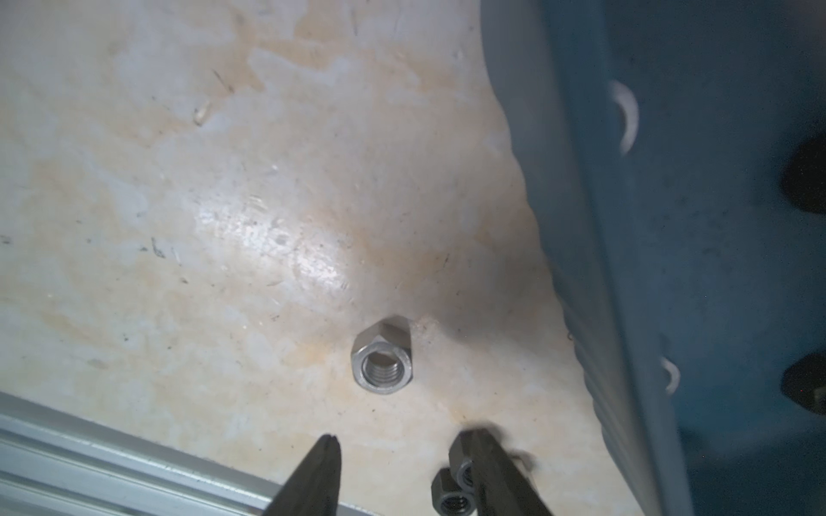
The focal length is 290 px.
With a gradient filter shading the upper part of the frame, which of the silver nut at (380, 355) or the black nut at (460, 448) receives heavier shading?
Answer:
The silver nut.
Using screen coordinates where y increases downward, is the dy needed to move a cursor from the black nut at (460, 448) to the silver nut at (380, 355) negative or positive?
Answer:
Negative.
